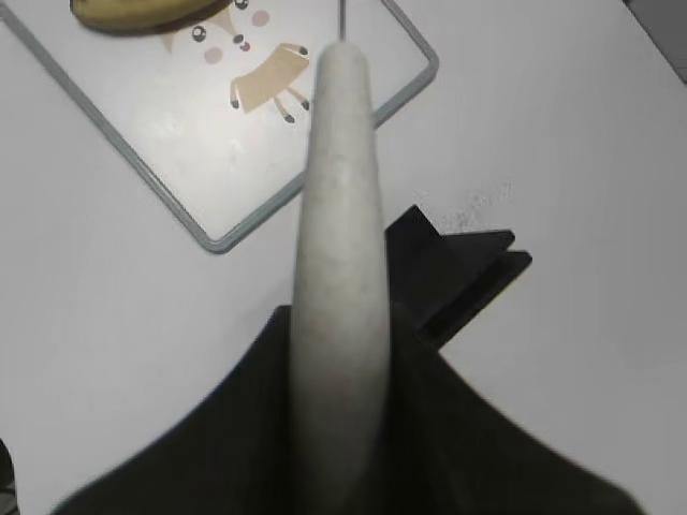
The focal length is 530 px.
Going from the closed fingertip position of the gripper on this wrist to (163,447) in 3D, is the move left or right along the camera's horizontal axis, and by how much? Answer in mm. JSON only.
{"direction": "left", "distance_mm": 22}

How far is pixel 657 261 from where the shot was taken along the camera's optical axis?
0.426 metres

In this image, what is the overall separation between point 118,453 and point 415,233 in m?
0.257

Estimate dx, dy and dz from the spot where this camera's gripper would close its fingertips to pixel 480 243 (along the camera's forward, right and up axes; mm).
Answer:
(183, 79, 23)

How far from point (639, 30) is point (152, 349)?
1.474ft

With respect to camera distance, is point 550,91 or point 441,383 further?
point 550,91

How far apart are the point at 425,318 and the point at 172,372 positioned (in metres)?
0.195

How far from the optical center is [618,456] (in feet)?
1.372

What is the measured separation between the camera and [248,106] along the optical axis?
14.73 inches

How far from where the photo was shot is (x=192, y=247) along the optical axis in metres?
0.370

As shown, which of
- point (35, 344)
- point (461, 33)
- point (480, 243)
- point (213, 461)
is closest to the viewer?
point (213, 461)

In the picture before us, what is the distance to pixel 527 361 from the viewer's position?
0.408m

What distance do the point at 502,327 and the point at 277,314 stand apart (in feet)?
1.077

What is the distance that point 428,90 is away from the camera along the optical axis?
0.399m

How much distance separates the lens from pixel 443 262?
0.327m

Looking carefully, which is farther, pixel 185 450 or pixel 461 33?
pixel 461 33

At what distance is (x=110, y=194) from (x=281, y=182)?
0.383 feet

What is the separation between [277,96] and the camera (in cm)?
37.7

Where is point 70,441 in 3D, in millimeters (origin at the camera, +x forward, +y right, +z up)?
(357, -185, -137)

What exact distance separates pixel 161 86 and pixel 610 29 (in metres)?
0.348

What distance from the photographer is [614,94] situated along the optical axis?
0.423 meters

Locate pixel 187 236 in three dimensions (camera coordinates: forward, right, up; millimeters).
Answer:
(370, -111, 1)

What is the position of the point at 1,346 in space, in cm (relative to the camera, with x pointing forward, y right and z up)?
(35.1, -22.7, -7.2)

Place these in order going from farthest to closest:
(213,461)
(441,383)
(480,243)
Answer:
(480,243) > (441,383) > (213,461)

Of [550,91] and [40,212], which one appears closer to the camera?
[40,212]

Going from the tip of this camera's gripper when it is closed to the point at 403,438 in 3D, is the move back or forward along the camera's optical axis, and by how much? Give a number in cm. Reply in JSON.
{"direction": "back", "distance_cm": 3.7}

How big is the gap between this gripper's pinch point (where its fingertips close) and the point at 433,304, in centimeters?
16.4
